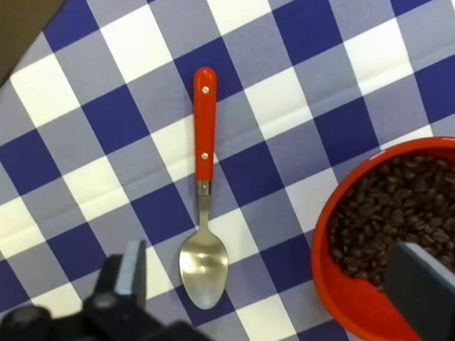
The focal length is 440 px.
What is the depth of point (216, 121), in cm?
34.7
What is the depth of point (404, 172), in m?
0.332
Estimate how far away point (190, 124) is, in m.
0.348
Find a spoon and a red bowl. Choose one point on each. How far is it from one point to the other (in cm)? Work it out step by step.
Spoon: pixel (204, 262), depth ≈ 37.5 cm
Red bowl: pixel (358, 306), depth ≈ 35.4 cm
Gap in the image plane ≈ 12.8 cm
Depth gap = 37.5 − 35.4 = 2.1 cm
Total distance = √(gap in the image plane² + depth gap²) = √(12.8² + 2.1²) = 13.0 cm
